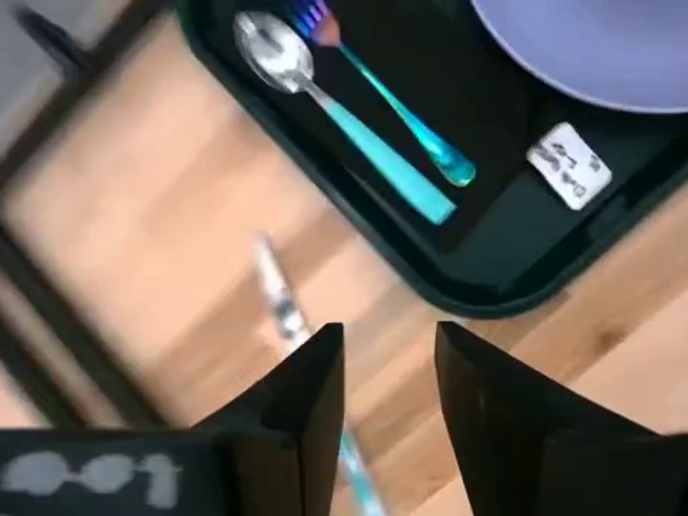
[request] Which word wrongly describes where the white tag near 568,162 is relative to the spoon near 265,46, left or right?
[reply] left
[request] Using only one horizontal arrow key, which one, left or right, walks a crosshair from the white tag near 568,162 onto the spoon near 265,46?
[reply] left
